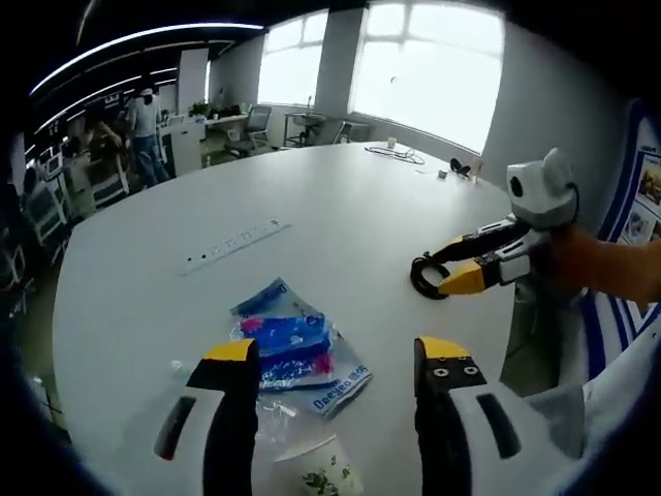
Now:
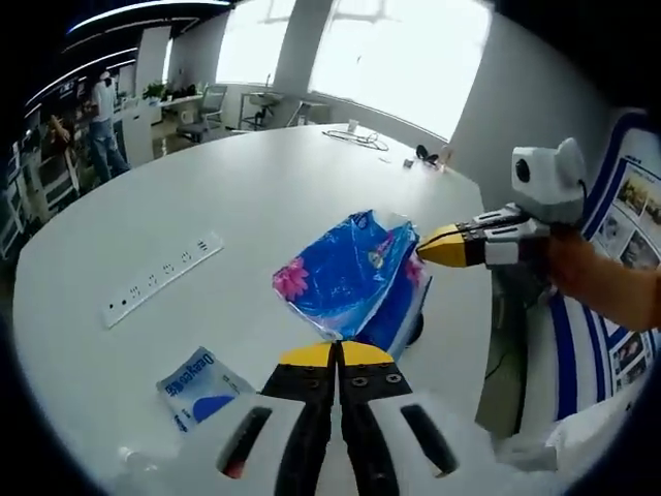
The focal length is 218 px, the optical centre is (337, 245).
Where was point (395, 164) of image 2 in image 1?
[430, 175]
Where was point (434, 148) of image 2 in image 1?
[466, 160]
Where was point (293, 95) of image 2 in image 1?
[335, 116]
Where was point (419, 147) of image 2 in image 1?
[453, 160]
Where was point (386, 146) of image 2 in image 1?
[423, 160]
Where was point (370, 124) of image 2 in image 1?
[407, 141]
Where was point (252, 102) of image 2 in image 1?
[296, 123]
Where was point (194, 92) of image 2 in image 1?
[239, 112]
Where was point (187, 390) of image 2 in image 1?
[259, 313]
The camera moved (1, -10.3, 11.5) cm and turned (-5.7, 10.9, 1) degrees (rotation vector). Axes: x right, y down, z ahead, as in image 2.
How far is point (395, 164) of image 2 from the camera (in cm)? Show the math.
In image 1: (430, 175)
Lens distortion: too large to triangulate
Estimated depth ≈ 103.7 cm
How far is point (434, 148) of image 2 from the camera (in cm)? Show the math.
In image 1: (466, 160)
Lens distortion: too large to triangulate
Estimated depth ≈ 184.7 cm
